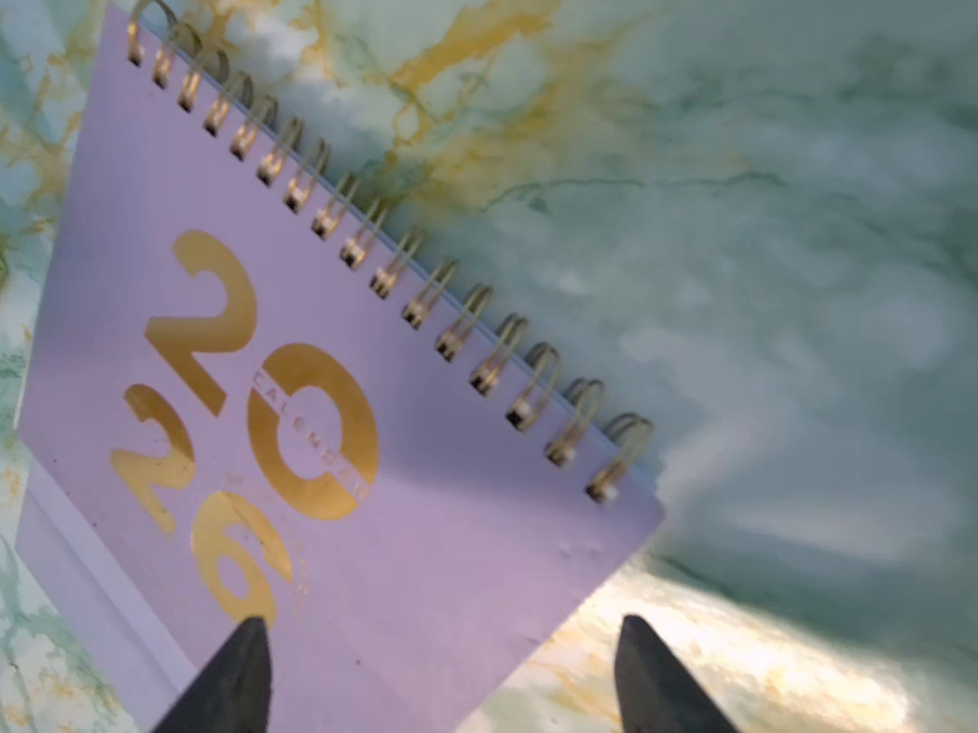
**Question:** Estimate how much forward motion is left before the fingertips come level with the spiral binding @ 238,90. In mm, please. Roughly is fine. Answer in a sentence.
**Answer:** The forward offset of the spiral binding @ 238,90 from the gripper's fingertips along the gripper's pointing direction is 72 mm.

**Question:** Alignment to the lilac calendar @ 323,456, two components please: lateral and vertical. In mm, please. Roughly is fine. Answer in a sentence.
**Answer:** Depth aside, aligning with the lilac calendar @ 323,456 needs a move of 22 mm left and 12 mm up.

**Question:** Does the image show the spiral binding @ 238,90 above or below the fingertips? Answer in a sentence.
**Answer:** In the image, the spiral binding @ 238,90 is above the fingertips.

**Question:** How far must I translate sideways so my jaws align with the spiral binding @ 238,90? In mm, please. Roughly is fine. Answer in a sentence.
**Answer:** The arm's lateral step to align the jaws with the spiral binding @ 238,90 is 43 mm left.

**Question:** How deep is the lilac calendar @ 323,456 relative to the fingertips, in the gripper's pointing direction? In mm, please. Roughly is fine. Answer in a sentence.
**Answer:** For the fingertips to be even with the lilac calendar @ 323,456, the arm must advance 32 mm.

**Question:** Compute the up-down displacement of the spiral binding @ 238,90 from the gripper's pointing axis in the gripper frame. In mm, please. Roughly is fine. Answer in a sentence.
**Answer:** In the gripper frame, the vertical correction needed to align with the spiral binding @ 238,90 is 75 mm up.

